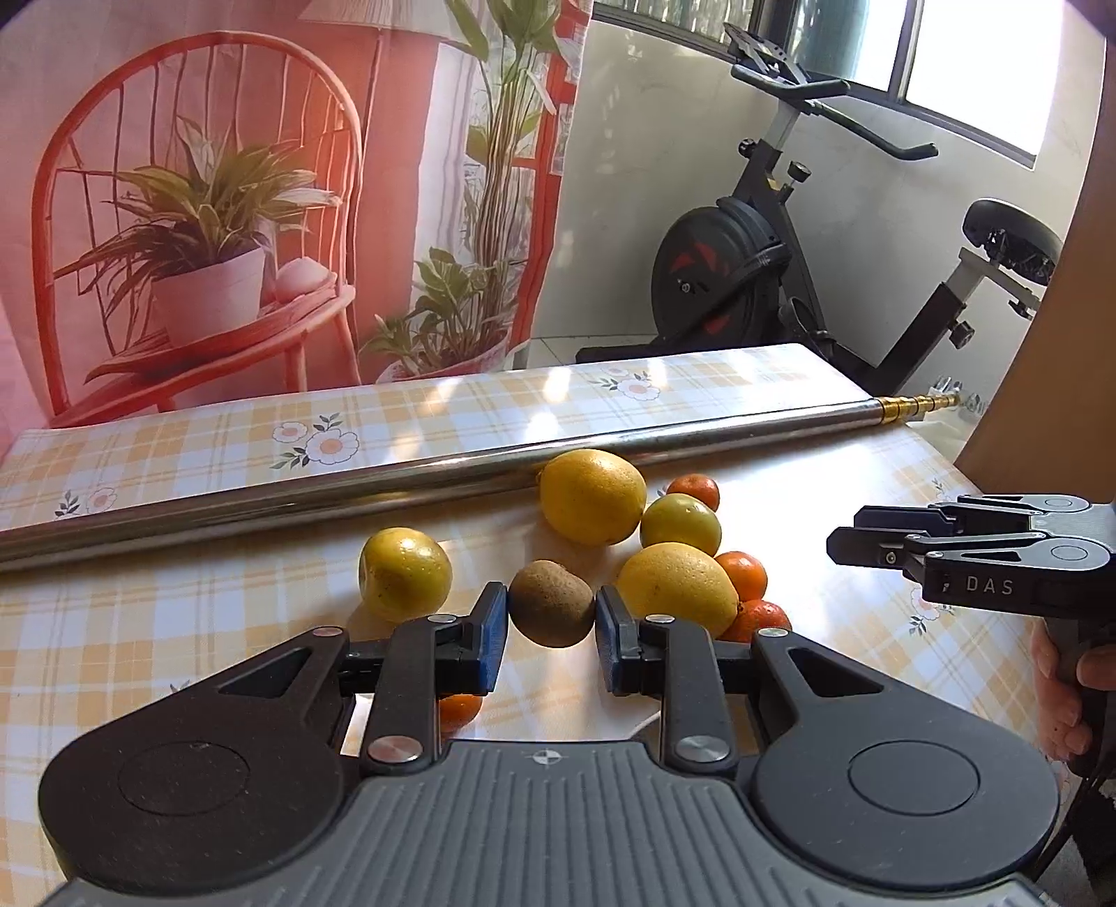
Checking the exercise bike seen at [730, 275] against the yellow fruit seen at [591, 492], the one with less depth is the yellow fruit.
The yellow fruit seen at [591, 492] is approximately 5.9 cm in width.
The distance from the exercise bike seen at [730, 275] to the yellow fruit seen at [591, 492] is 108.0 cm.
